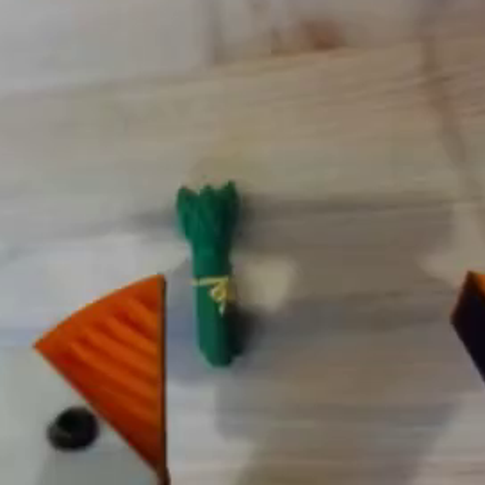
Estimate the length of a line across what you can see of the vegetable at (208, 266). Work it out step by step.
Actual size ≈ 9.4 cm
Opposite edges: (208, 186), (208, 361)
Apparent size = 361 − 186 = 175 px
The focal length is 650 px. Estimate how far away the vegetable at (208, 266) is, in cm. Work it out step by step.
Distance from the camera = focal length × actual size / apparent size = 650 × 9.4 / 175 = 34.9 cm
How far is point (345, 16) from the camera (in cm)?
36.0
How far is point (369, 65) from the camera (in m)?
0.358
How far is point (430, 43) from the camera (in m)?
0.353
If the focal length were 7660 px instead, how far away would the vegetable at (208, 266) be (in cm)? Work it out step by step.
Distance from the camera = focal length × actual size / apparent size = 7660 × 9.4 / 175 = 411.5 cm
